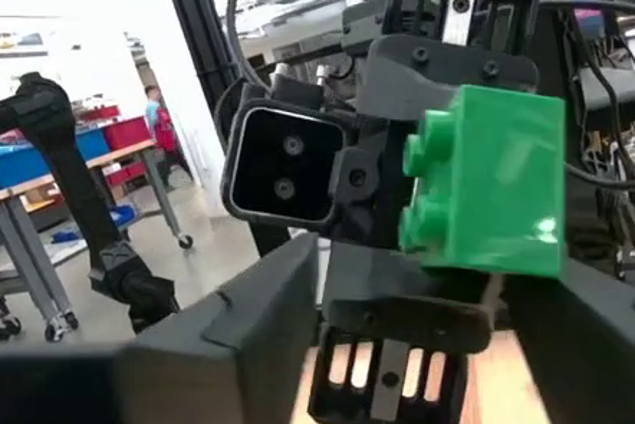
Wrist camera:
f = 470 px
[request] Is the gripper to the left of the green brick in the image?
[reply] yes
